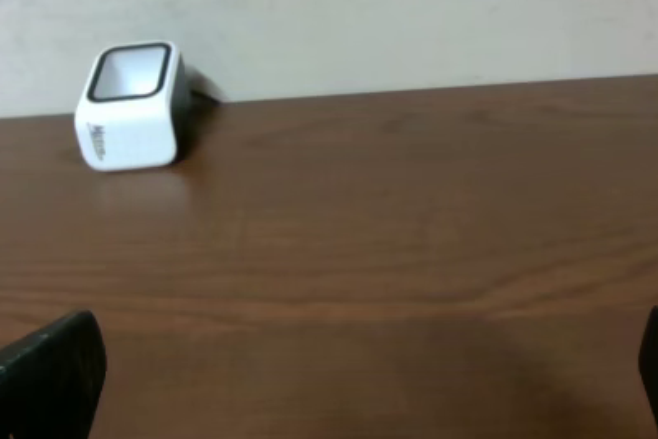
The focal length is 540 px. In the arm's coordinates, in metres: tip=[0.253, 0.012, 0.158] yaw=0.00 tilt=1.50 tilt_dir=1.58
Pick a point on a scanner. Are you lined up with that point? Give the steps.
Scanner: pixel (132, 108)
Spot straight below the gripper: below the picture
Error right in the picture ≈ -0.222 m
Error up in the picture ≈ 0.379 m
Picture right, in the arm's axes = (cos(yaw), sin(yaw)) = (cos(0.00), sin(0.00)) = (1.000, 0.000)
Picture up, in the arm's axes = (-sin(yaw), cos(yaw)) = (0.000, 1.000)
Move = error right × picture right + error up × picture up = -0.222 × (1.000, 0.000) + 0.379 × (0.000, 1.000) = (-0.222, 0.379) m
Goal = tip + move = (0.253, 0.012) + (-0.222, 0.379) = (0.031, 0.391) m
Distance to move = √((-0.222)² + 0.379²) = 0.439 m
Lined up (within 0.02 m)? 0.439 ≥ 0.02, so no
